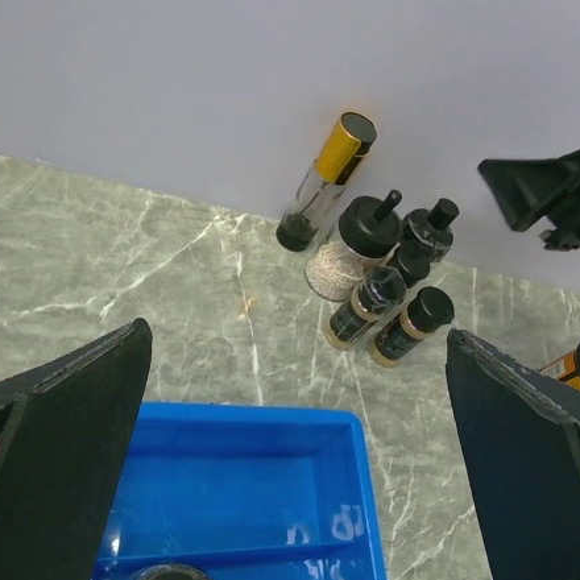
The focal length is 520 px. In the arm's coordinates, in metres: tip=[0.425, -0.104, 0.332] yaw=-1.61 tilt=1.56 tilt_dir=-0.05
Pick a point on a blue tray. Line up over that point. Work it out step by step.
Blue tray: pixel (253, 496)
Where the gripper would land: (134, 544)
Offset right in the image ≈ 0.086 m
Offset up in the image ≈ 0.044 m
Image right, in the arm's axes = (cos(yaw), sin(yaw)) = (cos(-1.61), sin(-1.61)) = (-0.039, -0.999)
Image up, in the arm's axes = (-sin(yaw), cos(yaw)) = (0.999, -0.039)
Move = offset right * image right + offset up * image up = 0.086 * (-0.039, -0.999) + 0.044 * (0.999, -0.039) = (0.041, -0.088) m
Goal = tip + move = (0.425, -0.104) + (0.041, -0.088) = (0.466, -0.192) m
Distance to move = sqrt(0.041^2 + (-0.088)^2) = 0.097 m
Lined up before the move (within 0.02 m)? 0.097 >= 0.02, so no
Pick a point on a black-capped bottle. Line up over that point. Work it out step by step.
Black-capped bottle: pixel (378, 293)
Where the gripper would land: (134, 544)
Offset right in the image ≈ 0.154 m
Offset up in the image ≈ 0.201 m
Image right, in the arm's axes = (cos(yaw), sin(yaw)) = (cos(-1.61), sin(-1.61)) = (-0.039, -0.999)
Image up, in the arm's axes = (-sin(yaw), cos(yaw)) = (0.999, -0.039)
Move = offset right * image right + offset up * image up = 0.154 * (-0.039, -0.999) + 0.201 * (0.999, -0.039) = (0.195, -0.162) m
Goal = tip + move = (0.425, -0.104) + (0.195, -0.162) = (0.620, -0.266) m
Distance to move = sqrt(0.195^2 + (-0.162)^2) = 0.254 m
Lined up before the move (within 0.02 m)? 0.254 >= 0.02, so no
